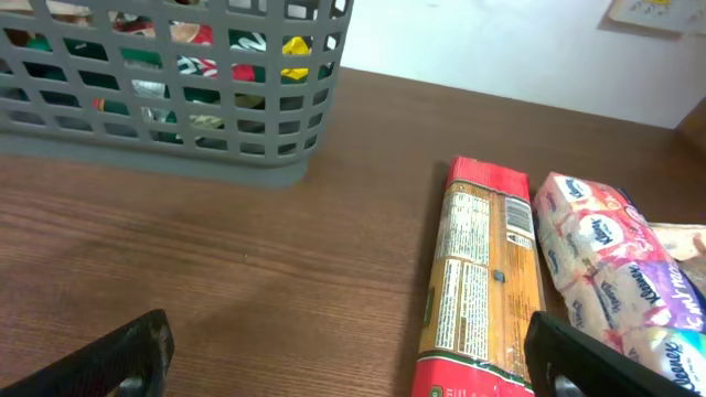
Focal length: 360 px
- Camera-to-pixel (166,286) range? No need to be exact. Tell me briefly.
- Along the camera's viewing axis, pixel (166,286) is 252 millimeters out.
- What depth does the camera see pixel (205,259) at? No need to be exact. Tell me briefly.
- From the viewpoint of this photo, pixel (205,259) is 274 millimeters away.
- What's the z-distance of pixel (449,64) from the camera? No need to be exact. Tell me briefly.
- Measured from the camera, pixel (449,64) is 571 millimeters away.
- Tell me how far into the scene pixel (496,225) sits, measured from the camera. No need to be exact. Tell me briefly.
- Pixel (496,225) appears at a camera distance of 307 millimeters.
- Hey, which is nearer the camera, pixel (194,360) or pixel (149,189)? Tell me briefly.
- Between pixel (194,360) and pixel (149,189), the one closer to the camera is pixel (194,360).
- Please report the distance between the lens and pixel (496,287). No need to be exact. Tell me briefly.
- Measured from the camera, pixel (496,287) is 260 millimeters away.
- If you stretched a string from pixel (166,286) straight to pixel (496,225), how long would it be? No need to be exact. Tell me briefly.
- A straight line from pixel (166,286) to pixel (496,225) would be 265 millimeters long.
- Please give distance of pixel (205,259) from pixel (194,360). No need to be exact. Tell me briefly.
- Measured point to point, pixel (205,259) and pixel (194,360) are 77 millimeters apart.
